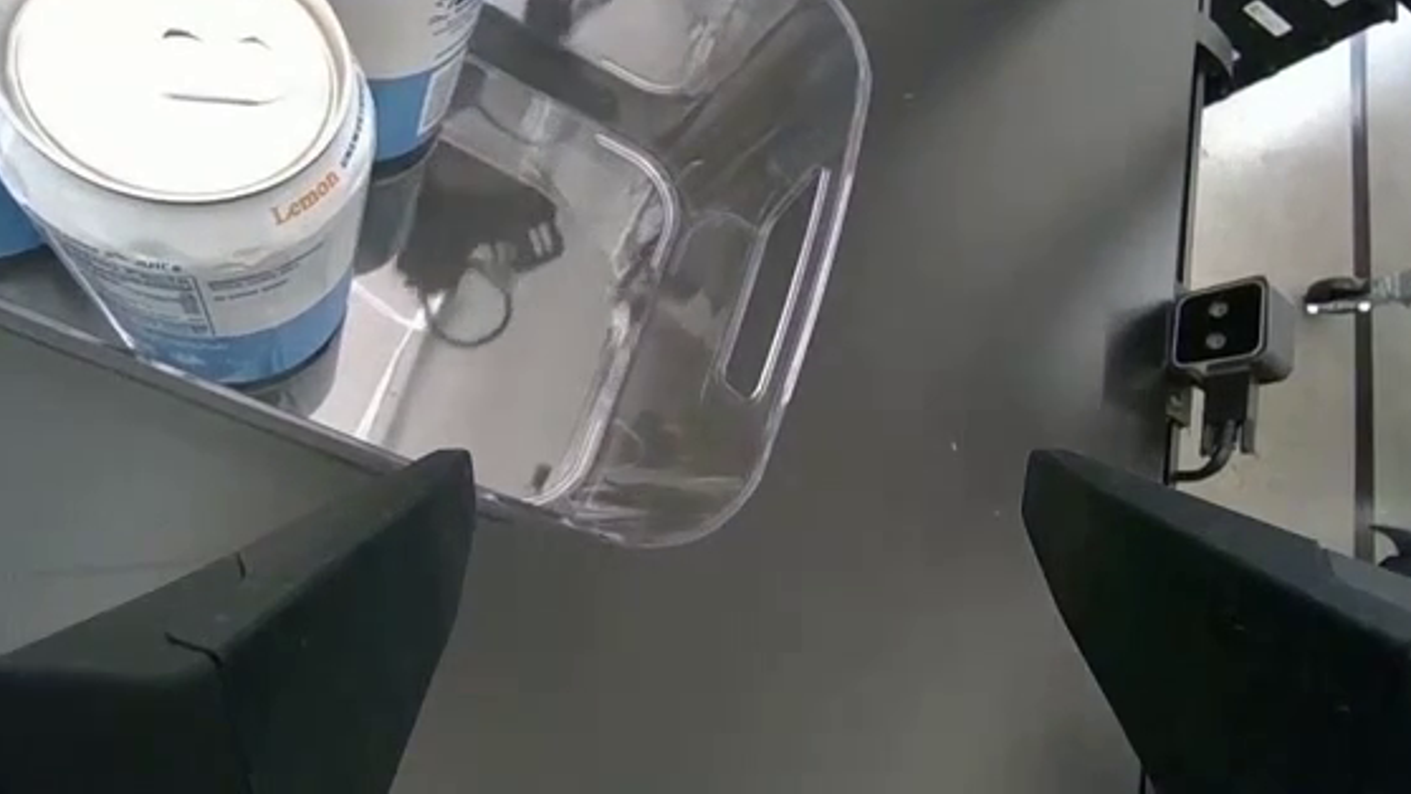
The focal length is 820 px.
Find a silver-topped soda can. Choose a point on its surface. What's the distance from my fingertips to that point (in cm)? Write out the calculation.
Where the fingertips would meet: at (763, 490), depth ≈ 11.0 cm
Silver-topped soda can: at (170, 97), depth ≈ 14.0 cm
Forward = object depth - fingertip depth = 14.0 - 11.0 = 3.0 cm
Right of the fingertips ≈ -9.9 cm
Down from the fingertips ≈ -6.2 cm
Straight-line distance = √(forward² + right² + down²) = √(3.0² + (-9.9)² + (-6.2)²) = 12.1 cm
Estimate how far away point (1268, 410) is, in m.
1.779
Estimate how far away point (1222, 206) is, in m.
1.967
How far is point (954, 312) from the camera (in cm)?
36.7
